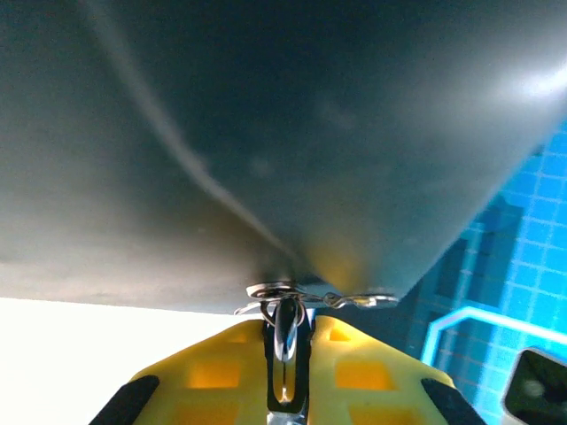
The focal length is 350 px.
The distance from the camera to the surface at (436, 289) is 614 millimetres.
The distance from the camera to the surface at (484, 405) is 579 millimetres.
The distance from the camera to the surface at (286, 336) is 73 millimetres.
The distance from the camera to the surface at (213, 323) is 253 millimetres.
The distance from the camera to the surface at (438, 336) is 607 millimetres.
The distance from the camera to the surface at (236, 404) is 56 millimetres.
